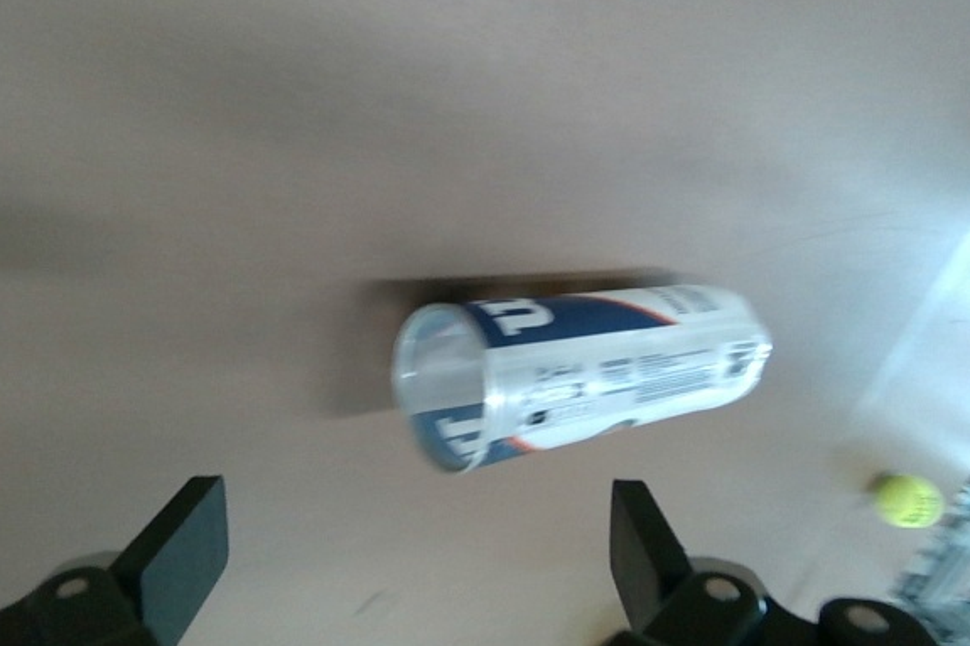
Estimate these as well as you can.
From the viewpoint of this photo, the can is 27.2 centimeters away.
The can measures 6.9 centimeters across.
